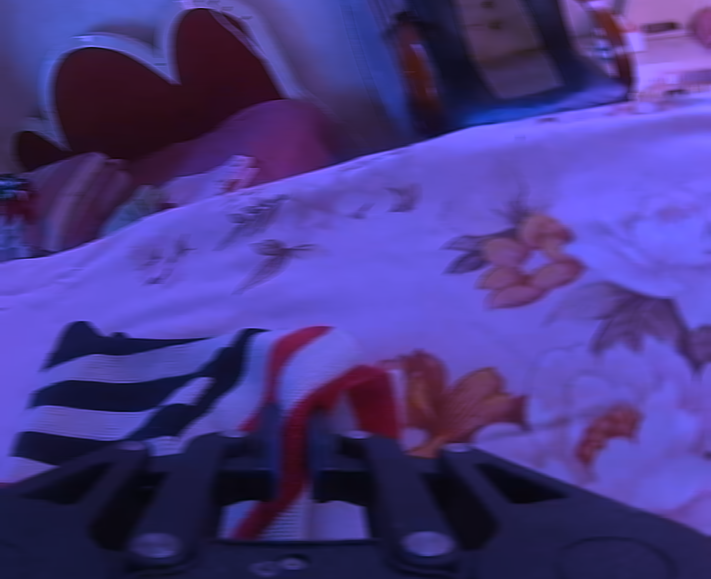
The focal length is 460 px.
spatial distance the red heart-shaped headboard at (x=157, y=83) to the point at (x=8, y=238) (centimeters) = 80
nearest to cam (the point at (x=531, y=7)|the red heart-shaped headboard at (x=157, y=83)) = point at (x=531, y=7)
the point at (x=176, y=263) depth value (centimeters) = 37
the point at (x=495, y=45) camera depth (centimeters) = 119
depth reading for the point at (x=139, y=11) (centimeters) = 132
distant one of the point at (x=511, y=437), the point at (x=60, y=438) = point at (x=60, y=438)
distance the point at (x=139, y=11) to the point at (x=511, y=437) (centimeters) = 178
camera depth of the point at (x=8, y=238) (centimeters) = 129
